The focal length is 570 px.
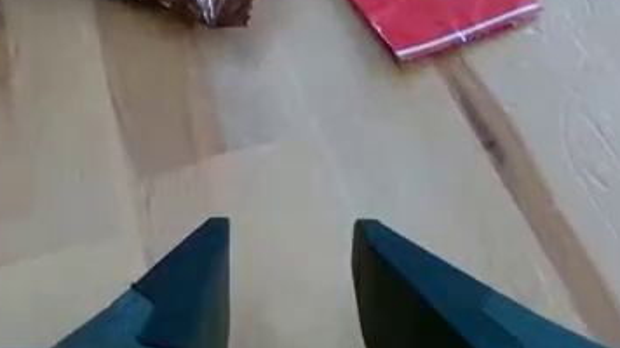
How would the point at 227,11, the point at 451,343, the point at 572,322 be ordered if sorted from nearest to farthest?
the point at 451,343 < the point at 572,322 < the point at 227,11

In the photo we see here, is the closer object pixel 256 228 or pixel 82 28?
pixel 256 228

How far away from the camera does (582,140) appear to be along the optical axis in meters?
0.150

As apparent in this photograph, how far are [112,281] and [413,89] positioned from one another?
0.302 feet

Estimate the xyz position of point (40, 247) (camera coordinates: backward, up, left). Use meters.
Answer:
(-0.132, -0.018, 0.066)

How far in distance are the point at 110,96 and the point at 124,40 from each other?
2.0 centimetres

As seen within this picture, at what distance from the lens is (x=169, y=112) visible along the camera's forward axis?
152mm

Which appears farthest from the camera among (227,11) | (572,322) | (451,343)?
(227,11)

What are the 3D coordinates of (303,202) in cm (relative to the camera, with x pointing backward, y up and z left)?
(-14.0, -0.7, 0.2)

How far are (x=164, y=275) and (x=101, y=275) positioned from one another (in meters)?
0.059

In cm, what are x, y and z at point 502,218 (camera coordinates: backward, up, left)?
(-13.9, -1.0, -4.5)

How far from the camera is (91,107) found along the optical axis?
0.498 ft

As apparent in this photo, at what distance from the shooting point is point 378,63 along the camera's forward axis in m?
0.160

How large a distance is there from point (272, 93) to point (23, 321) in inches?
3.31

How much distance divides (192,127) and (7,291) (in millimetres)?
60

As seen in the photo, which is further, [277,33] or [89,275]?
[277,33]

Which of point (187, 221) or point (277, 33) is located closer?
point (187, 221)

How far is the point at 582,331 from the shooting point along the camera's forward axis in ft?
0.418

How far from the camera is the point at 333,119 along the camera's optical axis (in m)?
0.151

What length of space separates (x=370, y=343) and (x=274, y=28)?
0.331 ft

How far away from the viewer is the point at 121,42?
16.3 cm

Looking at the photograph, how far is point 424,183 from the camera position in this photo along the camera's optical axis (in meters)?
0.143

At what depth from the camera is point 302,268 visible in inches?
5.20
